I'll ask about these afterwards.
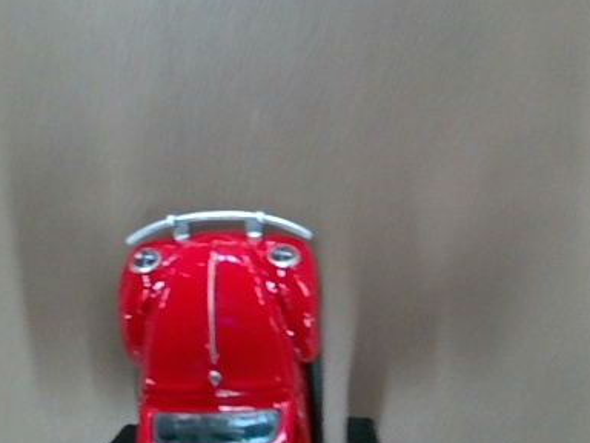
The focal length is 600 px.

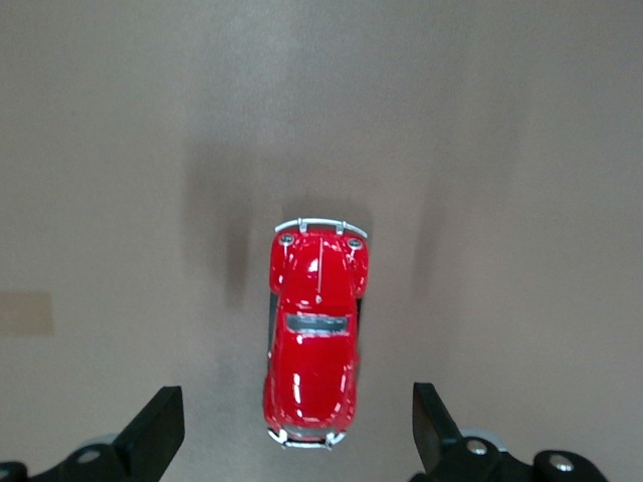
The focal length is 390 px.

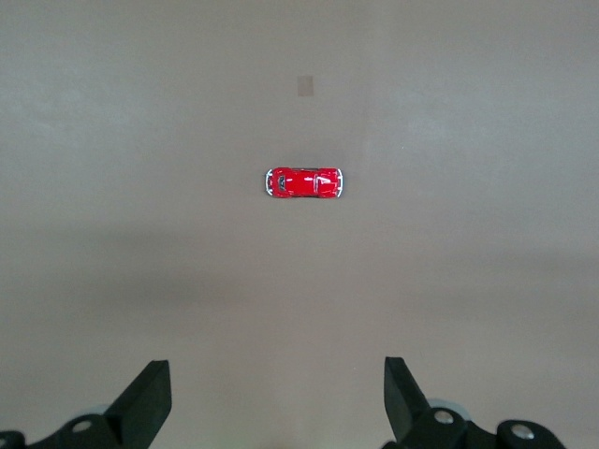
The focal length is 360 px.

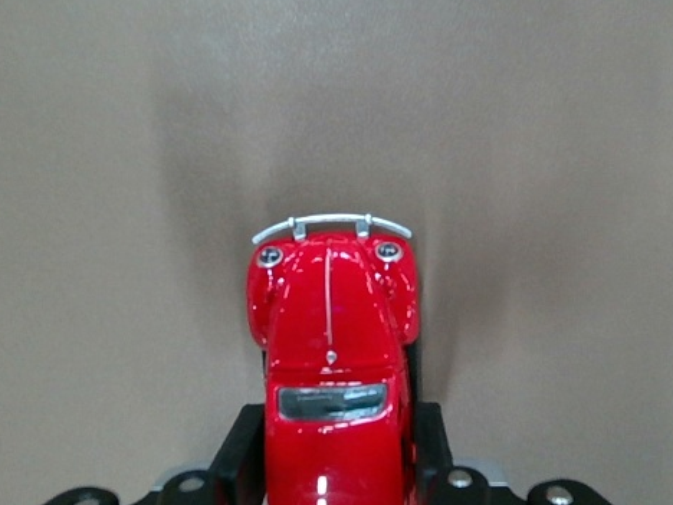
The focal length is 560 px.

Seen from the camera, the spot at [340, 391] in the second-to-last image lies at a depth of 25.0 inches.
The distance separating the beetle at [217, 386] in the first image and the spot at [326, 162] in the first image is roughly 2.3 inches.
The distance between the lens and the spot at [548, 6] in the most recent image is 5.7 inches.
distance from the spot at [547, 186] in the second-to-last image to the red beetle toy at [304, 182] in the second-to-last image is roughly 15.7 inches
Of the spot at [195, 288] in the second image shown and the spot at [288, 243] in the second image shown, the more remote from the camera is the spot at [195, 288] in the second image shown.
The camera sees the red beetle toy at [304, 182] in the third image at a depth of 21.2 inches.
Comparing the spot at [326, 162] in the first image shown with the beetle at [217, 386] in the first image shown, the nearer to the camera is the beetle at [217, 386] in the first image shown.
